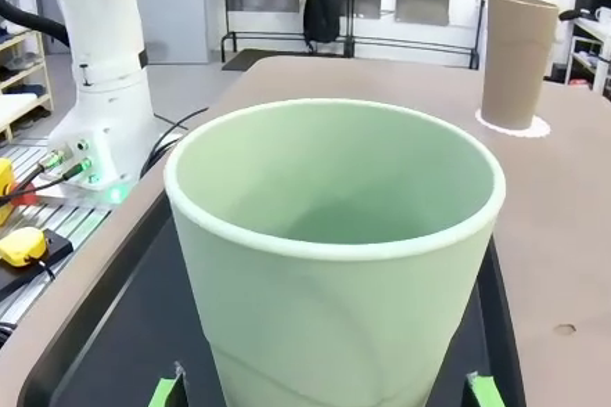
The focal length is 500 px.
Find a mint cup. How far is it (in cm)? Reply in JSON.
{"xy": [335, 218], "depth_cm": 18.1}
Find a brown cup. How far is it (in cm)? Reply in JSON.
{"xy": [521, 22], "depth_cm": 48.2}
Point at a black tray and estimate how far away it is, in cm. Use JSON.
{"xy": [86, 391], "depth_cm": 25.2}
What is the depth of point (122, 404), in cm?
24.6
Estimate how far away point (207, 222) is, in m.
0.101
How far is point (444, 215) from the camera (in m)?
0.152
